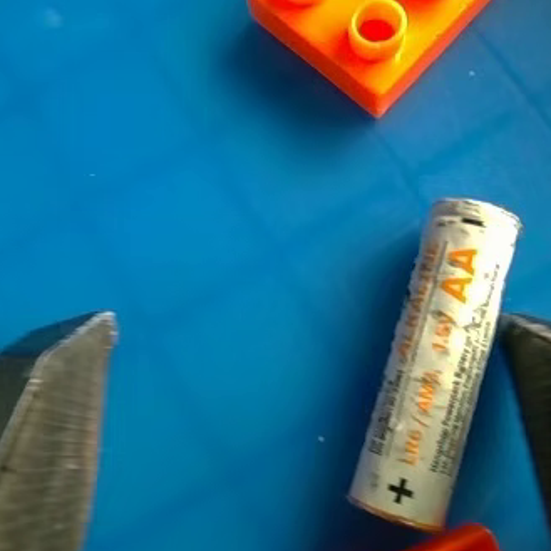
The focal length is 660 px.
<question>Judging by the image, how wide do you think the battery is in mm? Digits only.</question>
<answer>14</answer>
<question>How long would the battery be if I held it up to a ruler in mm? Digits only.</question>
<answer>48</answer>
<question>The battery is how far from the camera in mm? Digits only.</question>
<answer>95</answer>
